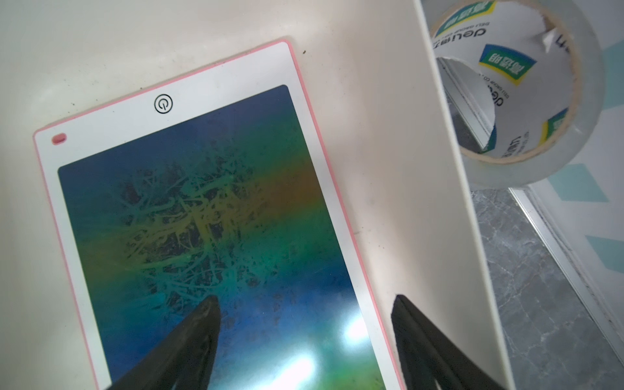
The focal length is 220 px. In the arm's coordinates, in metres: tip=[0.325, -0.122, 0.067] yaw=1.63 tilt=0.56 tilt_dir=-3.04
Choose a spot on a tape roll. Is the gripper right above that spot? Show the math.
Tape roll: pixel (526, 84)
Spot straight below the gripper: (309, 277)
Gap right in the image ≈ 0.132 m
Gap up in the image ≈ 0.114 m
Image right, in the arm's axes = (cos(yaw), sin(yaw)) = (cos(1.63), sin(1.63)) = (-0.059, 0.998)
Image up, in the arm's axes = (-sin(yaw), cos(yaw)) = (-0.998, -0.059)
Move = gap right · image right + gap up · image up = 0.132 · (-0.059, 0.998) + 0.114 · (-0.998, -0.059) = (-0.122, 0.125) m
Goal = tip + move = (0.325, -0.122) + (-0.122, 0.125) = (0.203, 0.003) m
Length of the move = √((-0.122)² + 0.125²) = 0.175 m
Lined up (within 0.02 m)? 0.175 ≥ 0.02, so no
